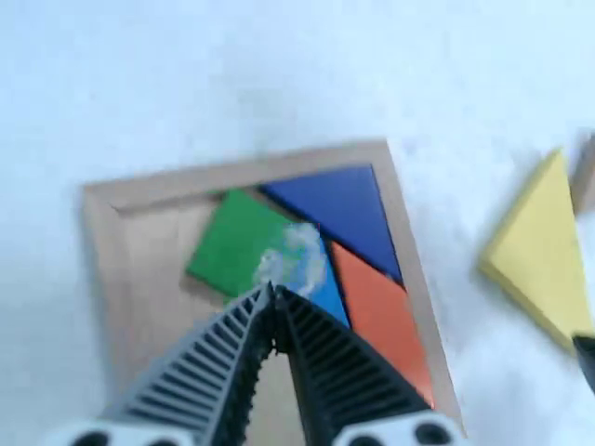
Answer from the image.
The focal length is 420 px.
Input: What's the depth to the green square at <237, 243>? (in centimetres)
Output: 14.7 centimetres.
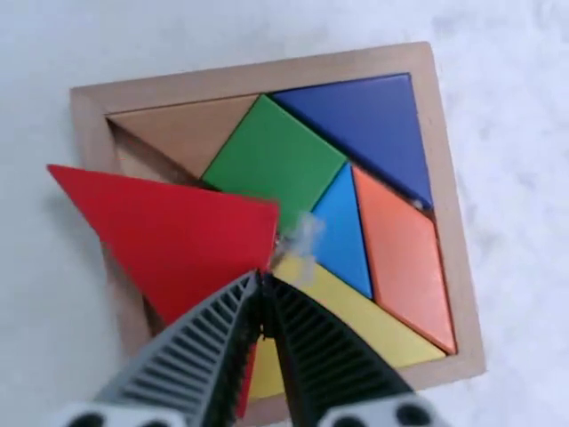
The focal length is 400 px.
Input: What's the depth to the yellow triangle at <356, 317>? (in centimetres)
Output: 13.2 centimetres.
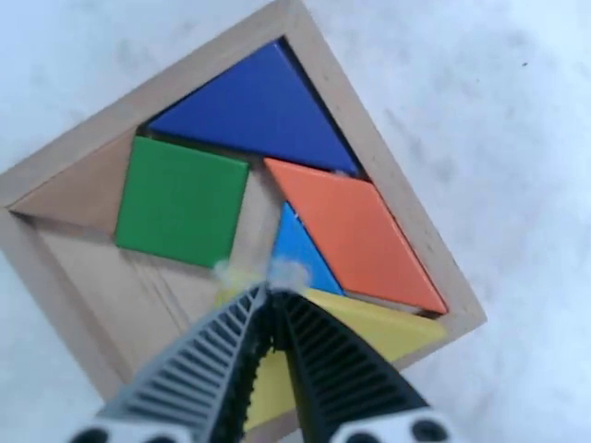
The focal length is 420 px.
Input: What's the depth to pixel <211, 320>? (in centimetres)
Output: 10.3 centimetres.
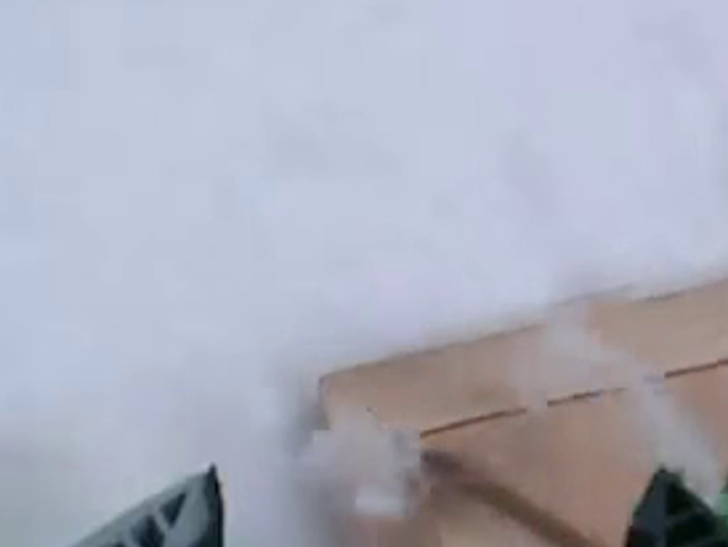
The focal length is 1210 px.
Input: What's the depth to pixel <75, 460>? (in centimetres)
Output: 14.0 centimetres.
